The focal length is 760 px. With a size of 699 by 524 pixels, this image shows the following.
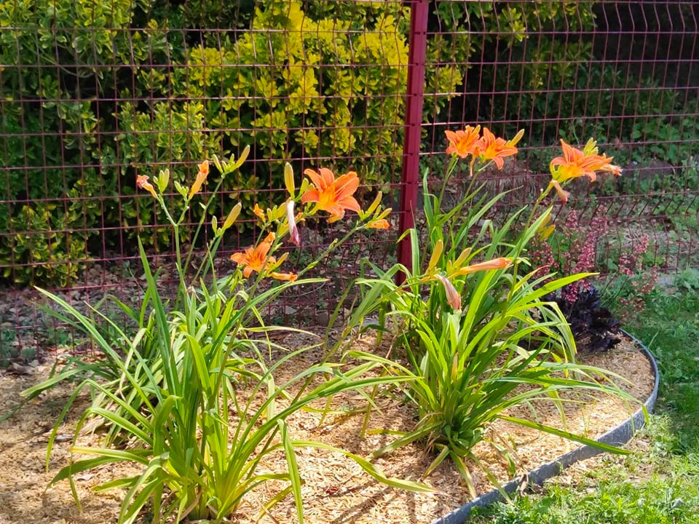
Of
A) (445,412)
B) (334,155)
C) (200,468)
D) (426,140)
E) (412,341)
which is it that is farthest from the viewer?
(426,140)

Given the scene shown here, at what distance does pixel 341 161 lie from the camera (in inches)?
184

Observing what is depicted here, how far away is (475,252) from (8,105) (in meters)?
2.78

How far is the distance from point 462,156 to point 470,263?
611 millimetres

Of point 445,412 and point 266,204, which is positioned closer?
point 445,412

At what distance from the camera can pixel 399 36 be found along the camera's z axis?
5.01 metres

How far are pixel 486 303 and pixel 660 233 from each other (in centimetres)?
302

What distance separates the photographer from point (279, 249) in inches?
161

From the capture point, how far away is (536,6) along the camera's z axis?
16.8 feet

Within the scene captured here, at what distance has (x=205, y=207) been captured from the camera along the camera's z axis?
2.54m

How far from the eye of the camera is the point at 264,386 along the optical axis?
3.29 m

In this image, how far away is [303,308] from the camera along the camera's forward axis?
409 centimetres

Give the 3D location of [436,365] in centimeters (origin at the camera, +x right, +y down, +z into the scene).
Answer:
(32, 38, 280)

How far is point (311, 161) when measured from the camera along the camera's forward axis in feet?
15.2

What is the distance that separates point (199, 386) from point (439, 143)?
14.3 feet

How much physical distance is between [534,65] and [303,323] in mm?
2621

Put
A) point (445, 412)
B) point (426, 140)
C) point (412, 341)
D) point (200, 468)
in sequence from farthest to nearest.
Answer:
point (426, 140), point (412, 341), point (445, 412), point (200, 468)

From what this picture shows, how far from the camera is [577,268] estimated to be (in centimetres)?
373

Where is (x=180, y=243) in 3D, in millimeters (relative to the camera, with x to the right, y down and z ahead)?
(-1127, -124, 5090)

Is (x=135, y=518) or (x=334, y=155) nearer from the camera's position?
(x=135, y=518)

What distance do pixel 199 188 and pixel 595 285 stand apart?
2.87 m

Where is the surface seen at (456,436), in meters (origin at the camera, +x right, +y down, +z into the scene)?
(0.40, 0.64, 2.82)

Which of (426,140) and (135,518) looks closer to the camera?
(135,518)
